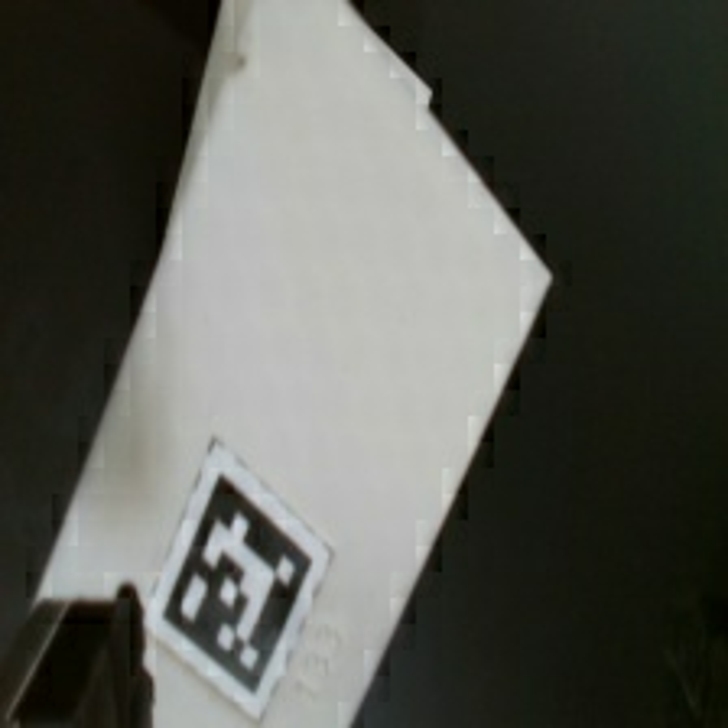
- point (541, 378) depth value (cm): 30
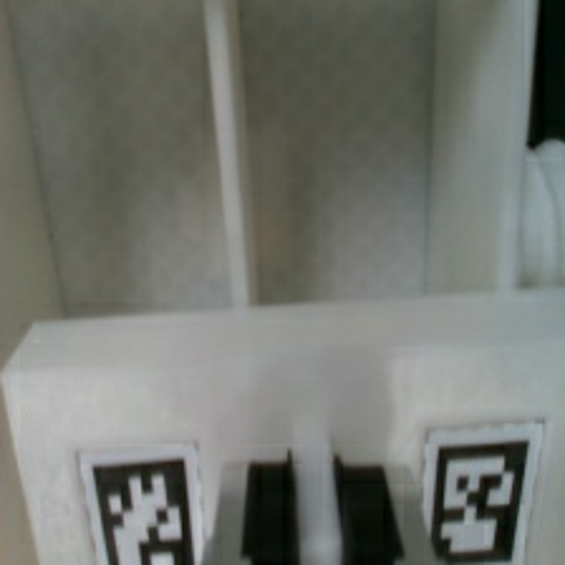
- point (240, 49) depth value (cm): 12
